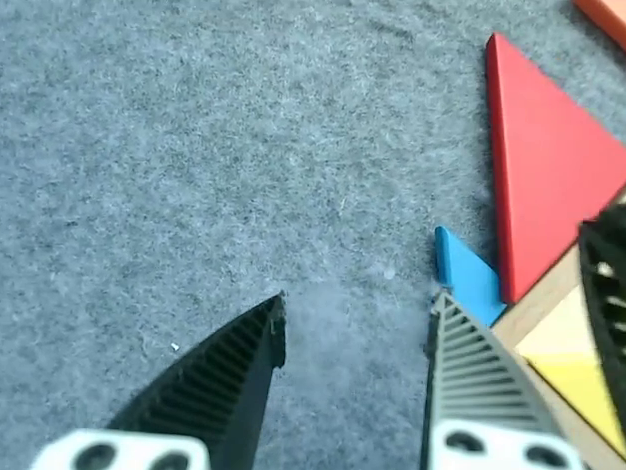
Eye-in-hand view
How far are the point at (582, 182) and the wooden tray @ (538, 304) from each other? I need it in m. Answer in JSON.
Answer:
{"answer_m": 0.04}
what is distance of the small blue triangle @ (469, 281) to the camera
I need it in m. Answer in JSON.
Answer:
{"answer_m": 0.15}
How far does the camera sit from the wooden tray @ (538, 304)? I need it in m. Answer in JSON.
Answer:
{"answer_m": 0.15}
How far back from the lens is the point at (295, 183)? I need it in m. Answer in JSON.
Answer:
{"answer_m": 0.17}
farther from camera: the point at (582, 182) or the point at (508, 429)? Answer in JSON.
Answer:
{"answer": "point at (582, 182)"}
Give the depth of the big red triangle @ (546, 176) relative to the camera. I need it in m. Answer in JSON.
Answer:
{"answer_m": 0.15}
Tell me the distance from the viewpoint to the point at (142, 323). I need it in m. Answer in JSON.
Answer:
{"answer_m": 0.17}
